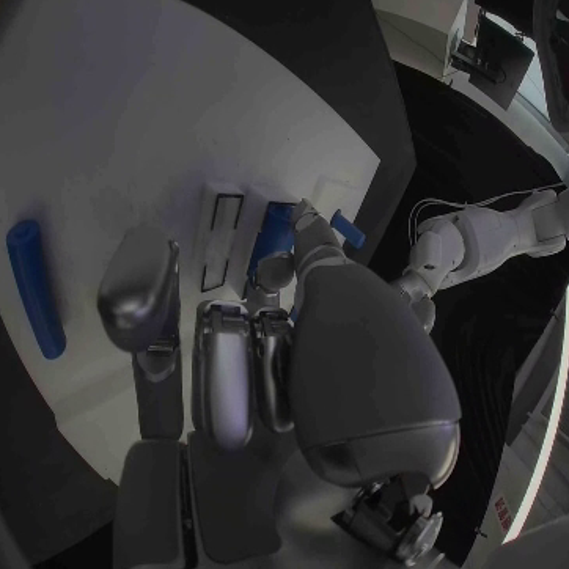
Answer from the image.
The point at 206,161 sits 10.3 cm from the camera.
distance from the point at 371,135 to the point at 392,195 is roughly 29.0 cm
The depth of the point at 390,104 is 22.9 cm.
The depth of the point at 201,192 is 11.1 cm.
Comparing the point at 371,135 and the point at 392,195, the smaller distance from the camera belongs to the point at 371,135.
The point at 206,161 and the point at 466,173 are 129.8 cm apart.
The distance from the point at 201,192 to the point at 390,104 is 27.5 cm.
